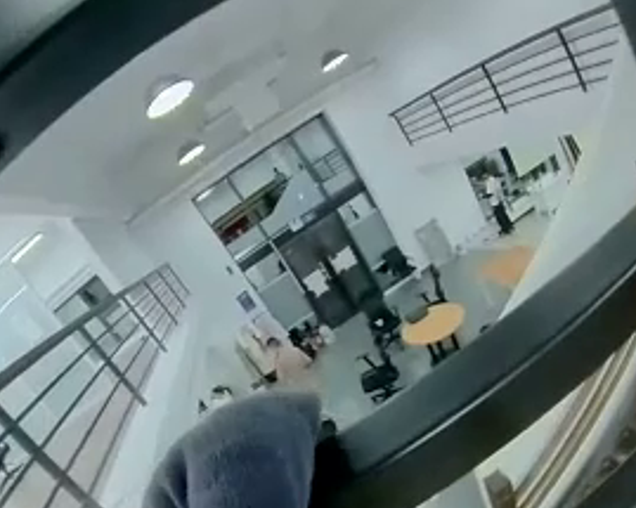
What's the z-distance of pixel (232,265) from the camera? Round it. -> 28 feet
distance from camera to pixel (211,279)? Round it. -> 28 feet
In terms of distance from the camera, by what margin does pixel (225,254) exceed pixel (247,485)? Round it. -> 28 feet
Pixel (100,478) — depth? Round it. -> 5 feet
Work out how far pixel (91,502) is from the camera's viewpoint. Round it. -> 4 feet
